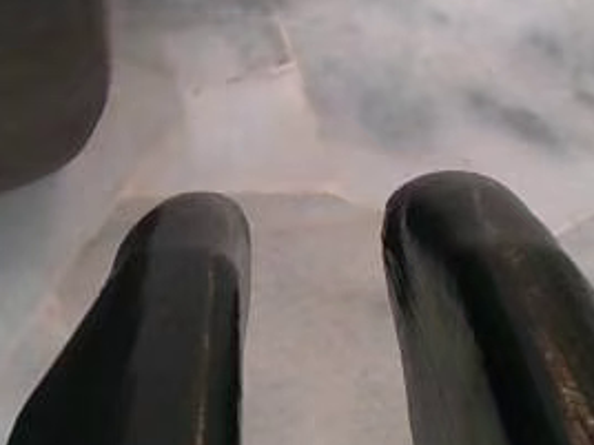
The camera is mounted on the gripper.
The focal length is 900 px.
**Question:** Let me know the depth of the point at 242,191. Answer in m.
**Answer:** around 0.650 m

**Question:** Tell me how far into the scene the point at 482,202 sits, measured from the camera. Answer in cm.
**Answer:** around 8.7 cm

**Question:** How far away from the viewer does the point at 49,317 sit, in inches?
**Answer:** around 25.0 in

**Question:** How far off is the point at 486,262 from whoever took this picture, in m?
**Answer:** around 0.077 m

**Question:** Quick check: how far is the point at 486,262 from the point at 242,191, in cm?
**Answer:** around 57.7 cm

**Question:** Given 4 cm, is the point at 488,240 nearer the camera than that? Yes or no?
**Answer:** no

